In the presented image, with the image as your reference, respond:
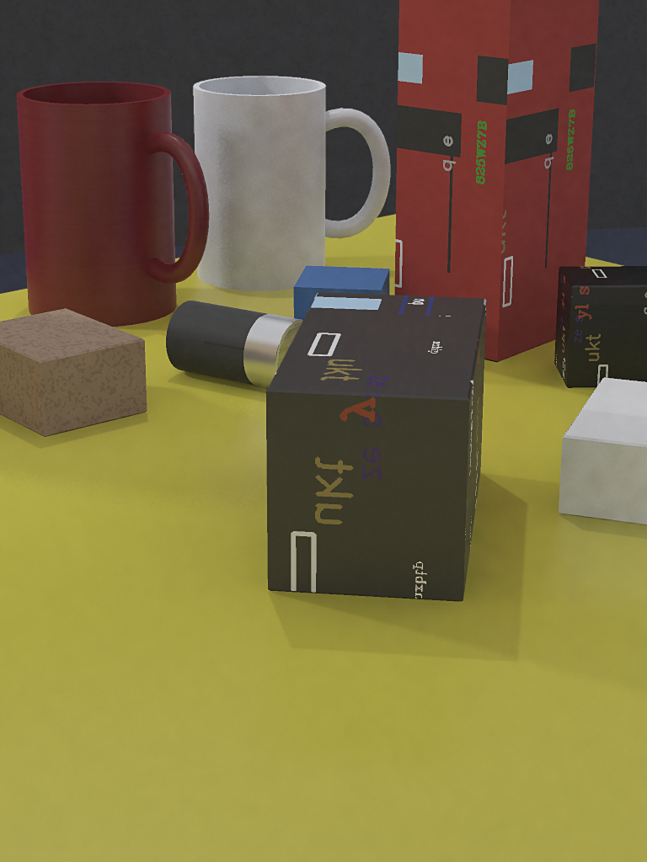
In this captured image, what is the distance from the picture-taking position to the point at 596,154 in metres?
3.733

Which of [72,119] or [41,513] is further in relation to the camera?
[72,119]

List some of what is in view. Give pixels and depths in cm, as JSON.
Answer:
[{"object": "mug", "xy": [273, 178], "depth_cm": 94.1}]

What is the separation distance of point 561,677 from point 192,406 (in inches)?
11.28

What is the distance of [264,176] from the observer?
0.940 m

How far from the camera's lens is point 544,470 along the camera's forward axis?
2.308 ft

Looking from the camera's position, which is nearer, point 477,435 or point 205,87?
point 477,435

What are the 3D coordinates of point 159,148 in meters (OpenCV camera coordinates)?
(-0.080, -0.139, 0.868)

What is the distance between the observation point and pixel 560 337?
0.817 meters

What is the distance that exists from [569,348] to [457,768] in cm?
34.4

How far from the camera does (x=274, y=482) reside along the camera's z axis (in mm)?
581

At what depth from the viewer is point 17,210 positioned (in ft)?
11.630

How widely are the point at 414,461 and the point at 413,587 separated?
44 millimetres

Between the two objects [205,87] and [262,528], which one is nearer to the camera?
[262,528]

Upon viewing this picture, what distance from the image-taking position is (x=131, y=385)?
2.491ft

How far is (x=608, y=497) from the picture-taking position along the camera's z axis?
0.650 meters

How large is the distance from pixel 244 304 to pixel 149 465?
244 mm

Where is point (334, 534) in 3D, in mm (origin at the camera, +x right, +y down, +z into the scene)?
(3, 34, 584)
